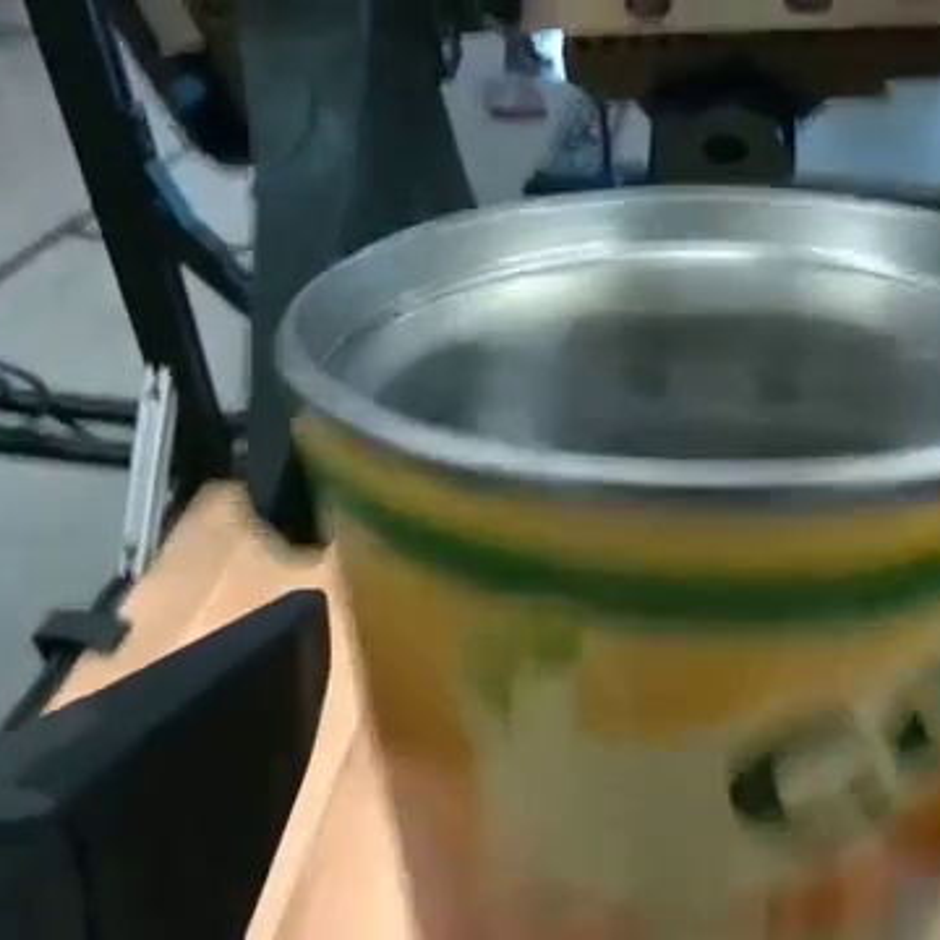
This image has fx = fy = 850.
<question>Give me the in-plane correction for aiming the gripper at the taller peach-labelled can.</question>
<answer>Right: 0.0 cm; up: 3.0 cm.</answer>
